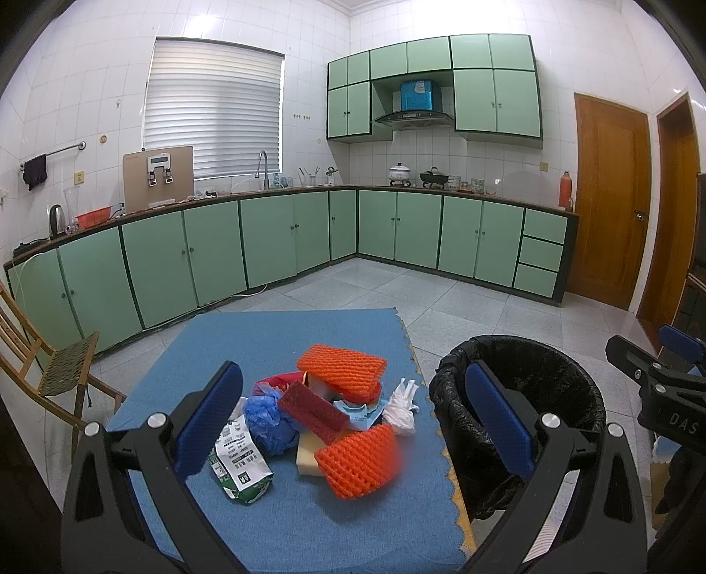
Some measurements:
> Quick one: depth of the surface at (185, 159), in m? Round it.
About 1.48 m.
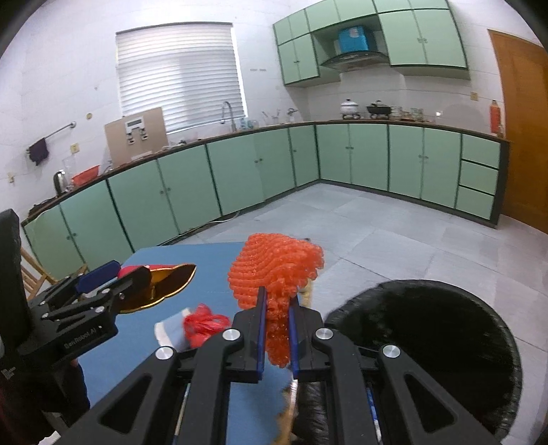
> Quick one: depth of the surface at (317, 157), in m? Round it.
About 2.61 m.
